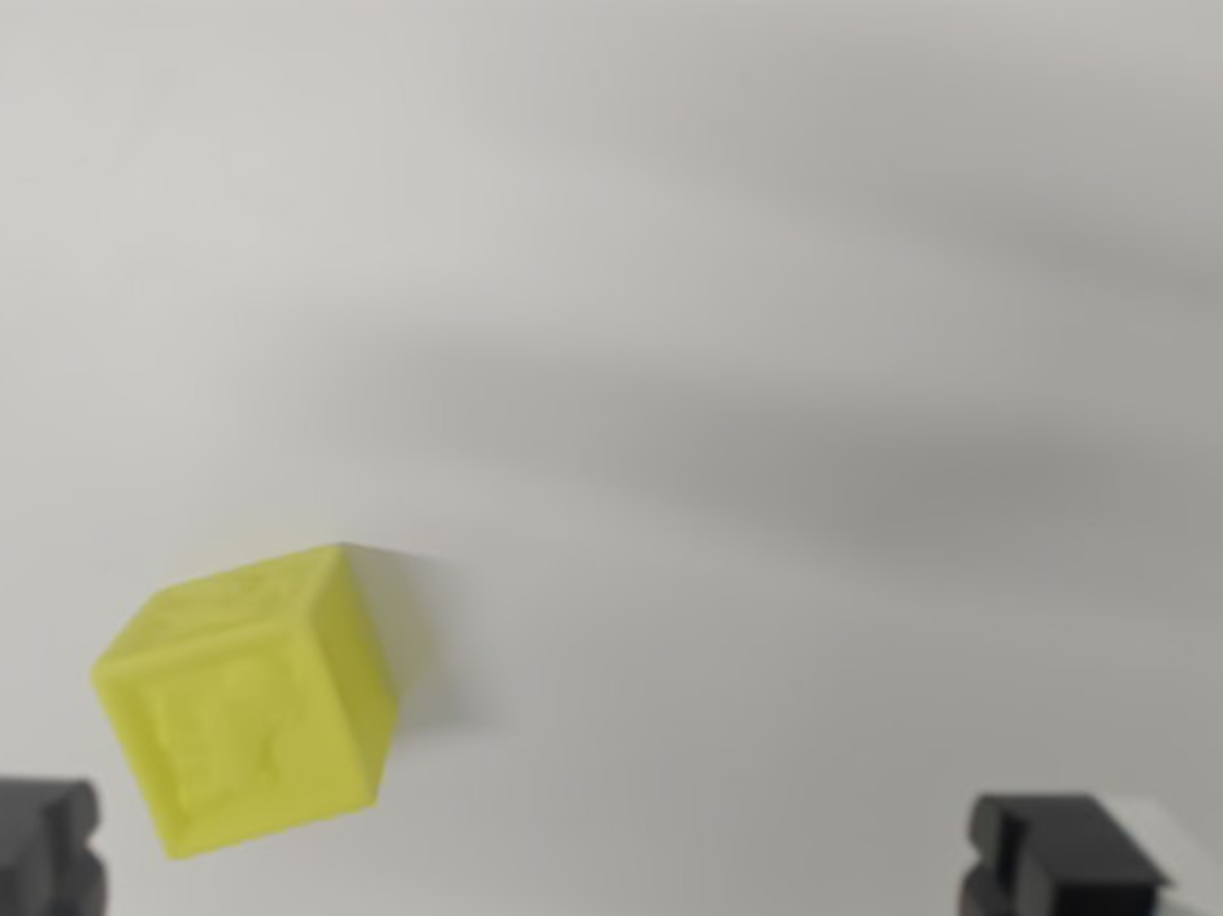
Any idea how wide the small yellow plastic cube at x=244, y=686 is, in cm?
7.0

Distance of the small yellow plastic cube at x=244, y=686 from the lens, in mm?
265

